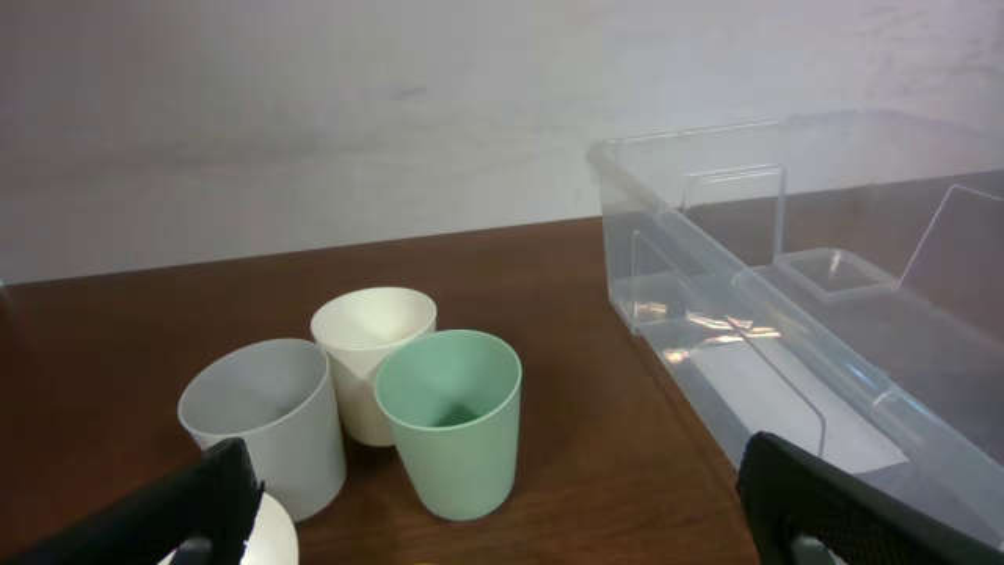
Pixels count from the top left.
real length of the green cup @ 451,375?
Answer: 10.2 centimeters.
